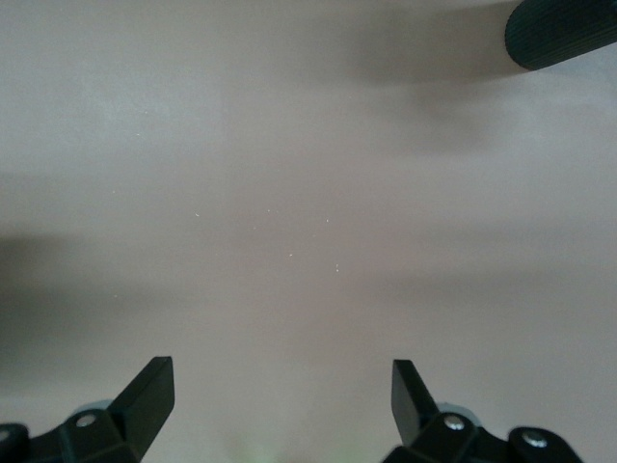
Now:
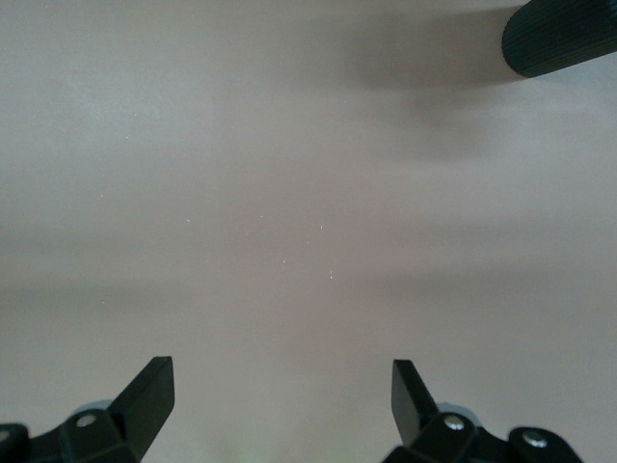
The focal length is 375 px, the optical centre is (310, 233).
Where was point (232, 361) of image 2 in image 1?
[241, 353]
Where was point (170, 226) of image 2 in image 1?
[179, 220]
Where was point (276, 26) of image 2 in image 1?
[281, 24]
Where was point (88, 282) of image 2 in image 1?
[101, 276]
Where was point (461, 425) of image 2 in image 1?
on the gripper
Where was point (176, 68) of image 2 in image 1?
[185, 67]
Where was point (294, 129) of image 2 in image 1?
[300, 125]
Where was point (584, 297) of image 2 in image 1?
[591, 289]
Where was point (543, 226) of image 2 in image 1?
[548, 218]
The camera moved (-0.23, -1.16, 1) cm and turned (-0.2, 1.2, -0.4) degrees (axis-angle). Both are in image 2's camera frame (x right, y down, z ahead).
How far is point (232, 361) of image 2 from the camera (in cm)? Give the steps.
Match in image 1: (241, 353)
Lens distortion: small
With the camera's turn undone = (241, 353) rotated by (0.2, -1.2, 0.4) degrees = (232, 352)
Shift in y = 352 - 361 = -9 px, too small to triangulate
Estimated depth ≈ 61.3 cm
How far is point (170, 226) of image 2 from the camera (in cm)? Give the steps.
Match in image 1: (179, 220)
Lens distortion: small
With the camera's turn undone = (179, 220) rotated by (0.2, -1.2, 0.4) degrees = (170, 218)
Shift in y = 218 - 226 = -8 px, too small to triangulate
Estimated depth ≈ 56.1 cm
